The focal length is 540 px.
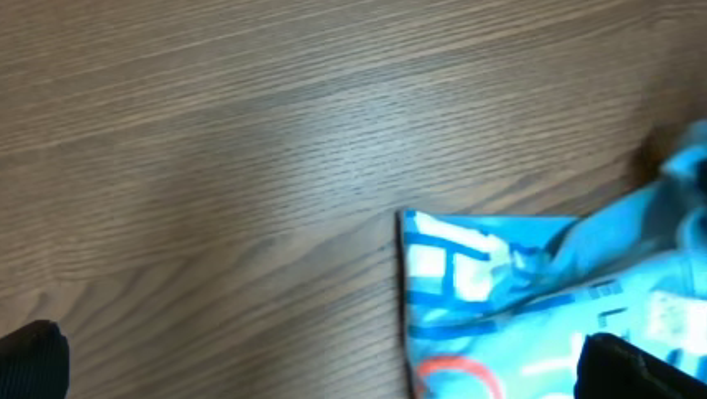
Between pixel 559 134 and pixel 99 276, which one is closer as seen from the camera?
pixel 99 276

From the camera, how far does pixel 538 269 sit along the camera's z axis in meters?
0.350

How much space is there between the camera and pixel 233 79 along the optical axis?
34.5 centimetres

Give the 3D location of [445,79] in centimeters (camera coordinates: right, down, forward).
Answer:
(6.2, -8.1, 36.0)

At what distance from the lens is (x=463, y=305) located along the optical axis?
0.328 metres

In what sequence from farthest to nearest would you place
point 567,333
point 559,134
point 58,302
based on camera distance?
point 559,134 > point 58,302 > point 567,333

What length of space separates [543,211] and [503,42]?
118mm

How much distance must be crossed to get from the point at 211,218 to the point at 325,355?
115 millimetres

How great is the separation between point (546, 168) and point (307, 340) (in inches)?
7.70

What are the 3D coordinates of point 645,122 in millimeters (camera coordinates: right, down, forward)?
(201, -53, 375)

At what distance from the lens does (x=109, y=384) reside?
337 millimetres

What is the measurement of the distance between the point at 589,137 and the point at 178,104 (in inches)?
10.91

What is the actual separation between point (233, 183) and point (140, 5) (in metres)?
0.133

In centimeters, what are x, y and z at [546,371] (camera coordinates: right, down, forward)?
(10.7, 9.5, 31.0)

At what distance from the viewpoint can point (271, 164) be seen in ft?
1.142

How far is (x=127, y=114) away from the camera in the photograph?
0.338 m

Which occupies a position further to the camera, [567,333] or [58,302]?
[58,302]

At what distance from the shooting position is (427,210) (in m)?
0.359

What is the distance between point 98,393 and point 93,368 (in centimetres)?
1.6

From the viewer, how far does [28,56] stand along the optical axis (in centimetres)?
33.1

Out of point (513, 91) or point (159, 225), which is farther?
point (513, 91)

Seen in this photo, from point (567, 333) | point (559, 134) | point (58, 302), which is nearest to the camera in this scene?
point (567, 333)

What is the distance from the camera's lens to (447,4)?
1.183 ft
